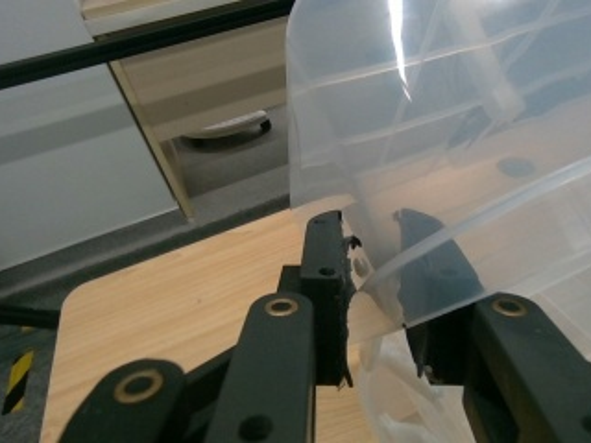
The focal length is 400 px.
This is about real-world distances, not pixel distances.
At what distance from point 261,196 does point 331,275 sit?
5.005 feet

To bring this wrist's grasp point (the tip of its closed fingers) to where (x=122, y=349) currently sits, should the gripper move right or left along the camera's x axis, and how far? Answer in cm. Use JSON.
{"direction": "left", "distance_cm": 18.0}

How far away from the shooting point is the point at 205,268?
0.451 metres

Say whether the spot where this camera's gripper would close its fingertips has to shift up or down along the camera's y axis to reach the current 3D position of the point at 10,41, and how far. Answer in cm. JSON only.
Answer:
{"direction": "up", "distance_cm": 46.1}

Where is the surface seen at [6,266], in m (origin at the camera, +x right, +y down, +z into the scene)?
(-0.962, 0.152, 1.420)

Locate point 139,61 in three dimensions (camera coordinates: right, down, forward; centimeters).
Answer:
(-46.2, -47.6, 123.2)

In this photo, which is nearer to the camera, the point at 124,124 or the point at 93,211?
the point at 124,124

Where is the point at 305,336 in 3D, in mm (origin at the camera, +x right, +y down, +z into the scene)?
(2, 19, 65)

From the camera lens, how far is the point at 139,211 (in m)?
1.473

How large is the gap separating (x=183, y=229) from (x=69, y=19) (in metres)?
0.729

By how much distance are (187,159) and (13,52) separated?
2.904ft

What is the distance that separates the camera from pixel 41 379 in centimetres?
113.4

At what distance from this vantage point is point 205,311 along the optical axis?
0.405 meters

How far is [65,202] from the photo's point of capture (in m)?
1.364

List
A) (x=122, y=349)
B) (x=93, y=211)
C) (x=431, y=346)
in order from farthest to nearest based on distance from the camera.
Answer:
(x=93, y=211) → (x=122, y=349) → (x=431, y=346)

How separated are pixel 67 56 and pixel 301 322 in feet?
3.297

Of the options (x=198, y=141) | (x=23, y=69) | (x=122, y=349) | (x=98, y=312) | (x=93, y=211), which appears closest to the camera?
(x=122, y=349)

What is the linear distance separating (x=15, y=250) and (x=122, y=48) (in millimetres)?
880

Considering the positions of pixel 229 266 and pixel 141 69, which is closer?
pixel 229 266

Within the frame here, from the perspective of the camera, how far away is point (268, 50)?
133.4 cm

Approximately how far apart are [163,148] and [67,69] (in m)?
0.549

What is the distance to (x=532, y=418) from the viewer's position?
1.95 inches

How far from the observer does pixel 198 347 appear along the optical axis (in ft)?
1.226

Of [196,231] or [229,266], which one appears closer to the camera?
[229,266]

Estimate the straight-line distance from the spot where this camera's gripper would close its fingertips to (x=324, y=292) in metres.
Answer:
0.036

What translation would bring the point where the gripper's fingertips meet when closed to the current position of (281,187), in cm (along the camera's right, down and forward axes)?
(-7.1, -14.3, 150.2)

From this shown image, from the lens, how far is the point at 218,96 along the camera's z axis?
1.364 meters
